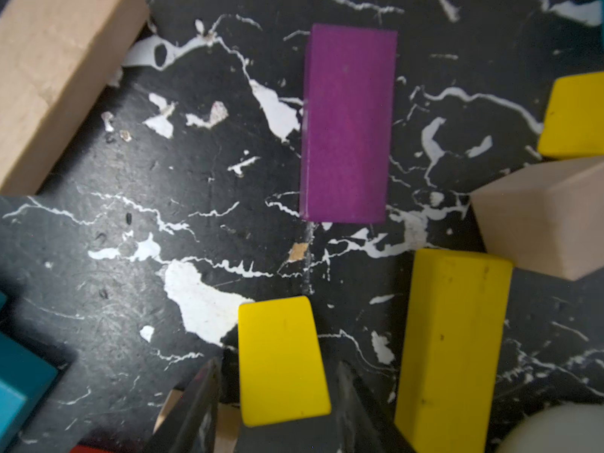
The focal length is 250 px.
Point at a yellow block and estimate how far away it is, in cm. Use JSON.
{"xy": [282, 341], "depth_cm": 8.7}
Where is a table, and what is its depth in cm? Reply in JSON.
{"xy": [114, 244], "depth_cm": 9.5}
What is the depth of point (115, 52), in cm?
8.4
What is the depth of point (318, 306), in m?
0.103
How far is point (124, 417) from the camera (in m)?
0.102
